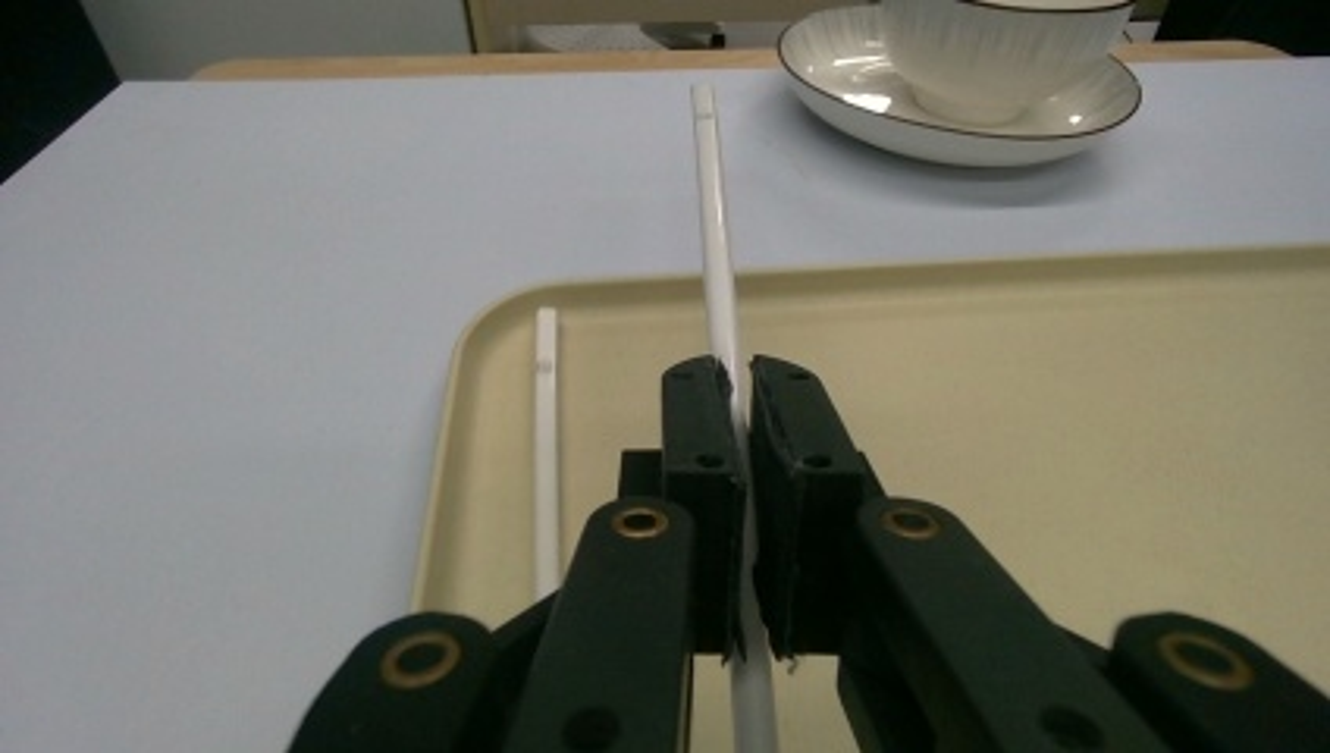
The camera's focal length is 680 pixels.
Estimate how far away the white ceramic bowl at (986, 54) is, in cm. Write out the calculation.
True size ≈ 8.9 cm
Edge pixels: (895, 62), (1099, 62)
Apparent size = 1099 − 895 = 204 px
Depth = focal length × true size / apparent size = 680 × 8.9 / 204 = 29.7 cm
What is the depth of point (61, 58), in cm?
102.1
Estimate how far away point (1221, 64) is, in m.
0.434
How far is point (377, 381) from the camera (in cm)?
22.2
